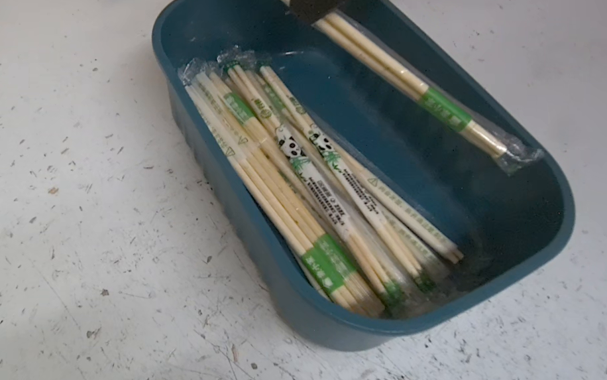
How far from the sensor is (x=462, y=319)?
280 millimetres

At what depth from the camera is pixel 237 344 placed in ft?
0.787

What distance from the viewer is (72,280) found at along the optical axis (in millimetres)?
237

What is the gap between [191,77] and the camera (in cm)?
32.5

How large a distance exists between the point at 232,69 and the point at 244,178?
0.303ft

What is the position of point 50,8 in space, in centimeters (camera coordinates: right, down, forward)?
(-22.4, -15.1, 36.6)

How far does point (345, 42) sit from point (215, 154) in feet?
0.315

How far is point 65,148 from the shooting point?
288 mm

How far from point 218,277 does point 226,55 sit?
167 mm

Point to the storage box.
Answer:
(329, 333)

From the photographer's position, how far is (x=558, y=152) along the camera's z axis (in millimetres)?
375

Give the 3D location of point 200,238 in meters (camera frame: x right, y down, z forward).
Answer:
(-0.066, 0.029, 0.272)

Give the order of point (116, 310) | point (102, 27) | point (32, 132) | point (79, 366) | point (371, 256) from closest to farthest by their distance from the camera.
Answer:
1. point (79, 366)
2. point (116, 310)
3. point (371, 256)
4. point (32, 132)
5. point (102, 27)

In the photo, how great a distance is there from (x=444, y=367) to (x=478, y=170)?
0.114m

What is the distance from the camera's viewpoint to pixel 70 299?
23.0 centimetres

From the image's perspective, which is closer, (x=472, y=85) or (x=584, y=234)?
(x=472, y=85)

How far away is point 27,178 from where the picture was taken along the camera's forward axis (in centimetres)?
26.8

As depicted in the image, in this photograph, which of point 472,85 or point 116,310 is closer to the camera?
point 116,310
